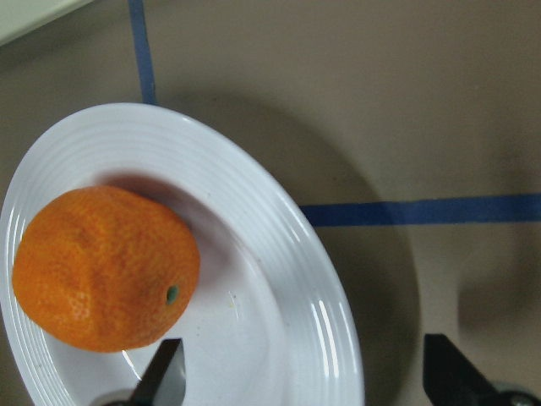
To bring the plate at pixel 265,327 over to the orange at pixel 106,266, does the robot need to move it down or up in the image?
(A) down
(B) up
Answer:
(B) up
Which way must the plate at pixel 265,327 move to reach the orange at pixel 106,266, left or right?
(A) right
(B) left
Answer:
(B) left
